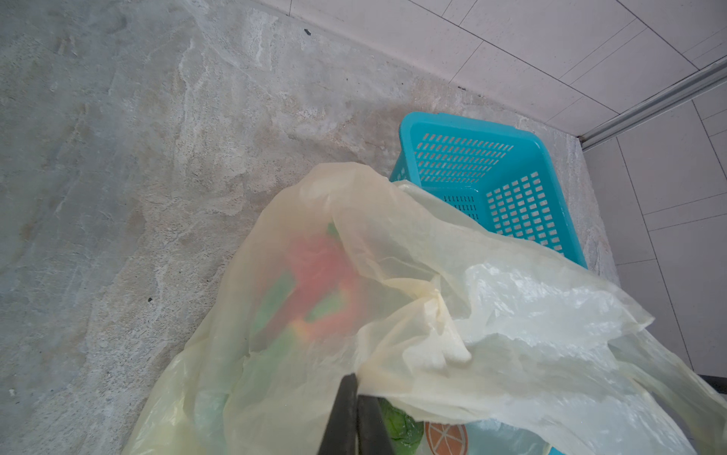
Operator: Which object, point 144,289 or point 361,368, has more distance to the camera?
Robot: point 144,289
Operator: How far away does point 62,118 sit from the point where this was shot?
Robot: 23.7cm
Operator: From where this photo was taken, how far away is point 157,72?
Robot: 28.0cm
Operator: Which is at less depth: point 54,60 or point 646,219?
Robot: point 54,60
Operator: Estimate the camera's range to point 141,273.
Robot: 23.3cm
